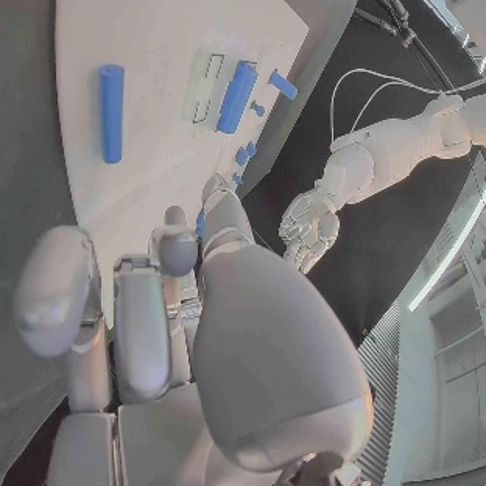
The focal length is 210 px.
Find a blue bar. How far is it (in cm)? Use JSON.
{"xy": [109, 77], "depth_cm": 8.5}
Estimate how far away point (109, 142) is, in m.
0.110
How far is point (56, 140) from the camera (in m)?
0.094
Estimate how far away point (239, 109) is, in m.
0.199
